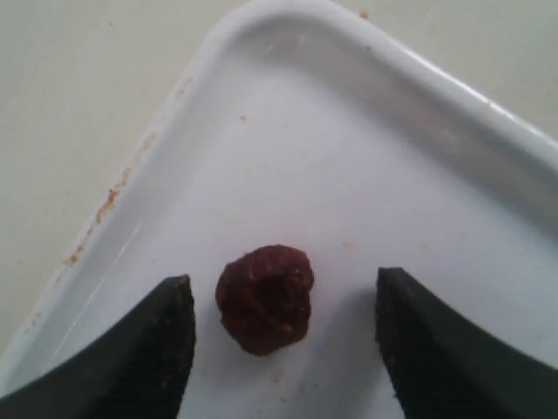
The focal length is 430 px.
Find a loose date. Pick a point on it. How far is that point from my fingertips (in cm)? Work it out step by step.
Where the fingertips would meet: pixel (283, 304), depth ≈ 12.0 cm
Loose date: pixel (264, 299), depth ≈ 11.6 cm
Ahead = object depth - fingertip depth = 11.6 - 12.0 = -0.4 cm
Right of the fingertips ≈ -0.5 cm
Down from the fingertips ≈ -0.2 cm
Distance = sqrt(ahead^2 + right^2 + down^2) = sqrt((-0.4)^2 + (-0.5)^2 + (-0.2)^2) = 0.7 cm
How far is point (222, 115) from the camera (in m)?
0.138
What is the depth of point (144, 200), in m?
0.142
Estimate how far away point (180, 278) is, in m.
0.114
